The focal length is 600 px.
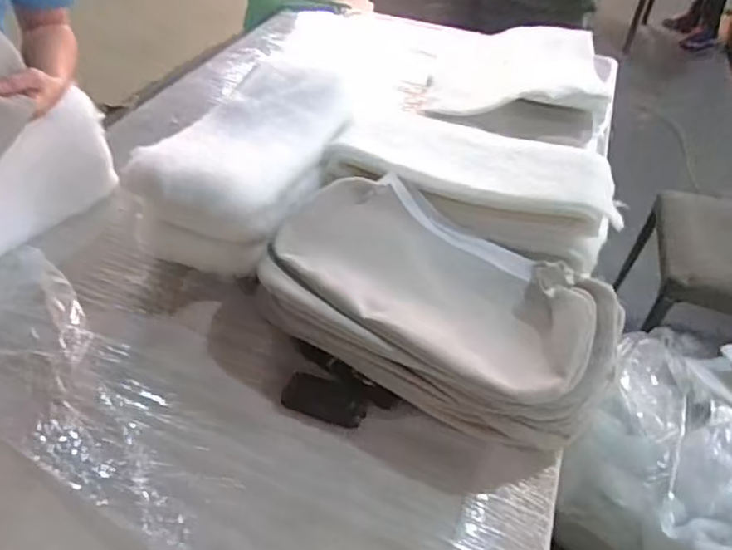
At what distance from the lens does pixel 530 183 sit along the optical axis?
3.169 ft

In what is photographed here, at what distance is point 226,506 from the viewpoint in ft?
2.197

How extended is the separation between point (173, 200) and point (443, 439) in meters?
0.494

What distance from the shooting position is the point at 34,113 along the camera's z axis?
0.833 meters

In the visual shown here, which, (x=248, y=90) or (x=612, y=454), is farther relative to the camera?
(x=612, y=454)

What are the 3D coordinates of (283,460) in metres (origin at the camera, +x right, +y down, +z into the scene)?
(-0.099, 0.223, 0.717)

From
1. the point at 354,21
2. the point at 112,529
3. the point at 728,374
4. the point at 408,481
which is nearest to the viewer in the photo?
the point at 112,529

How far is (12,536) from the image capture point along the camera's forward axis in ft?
2.046

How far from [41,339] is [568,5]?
203.9 centimetres

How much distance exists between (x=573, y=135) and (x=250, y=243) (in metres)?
0.808

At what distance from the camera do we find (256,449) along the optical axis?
2.375 feet

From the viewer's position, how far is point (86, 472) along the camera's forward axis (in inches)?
26.41

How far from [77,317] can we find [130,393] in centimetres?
16.8

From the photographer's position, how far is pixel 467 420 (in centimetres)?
73.8

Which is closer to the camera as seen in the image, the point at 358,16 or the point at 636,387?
the point at 636,387

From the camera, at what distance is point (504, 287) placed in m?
0.869

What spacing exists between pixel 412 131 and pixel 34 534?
0.814 m

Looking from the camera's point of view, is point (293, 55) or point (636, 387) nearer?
point (636, 387)

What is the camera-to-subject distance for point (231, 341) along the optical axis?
87.7cm

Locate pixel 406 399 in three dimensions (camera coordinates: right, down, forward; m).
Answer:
(0.051, 0.158, 0.759)

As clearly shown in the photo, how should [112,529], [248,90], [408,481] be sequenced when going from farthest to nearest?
[248,90], [408,481], [112,529]

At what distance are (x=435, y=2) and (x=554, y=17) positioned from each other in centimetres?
44.6

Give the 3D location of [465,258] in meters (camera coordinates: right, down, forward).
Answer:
(0.152, -0.025, 0.914)
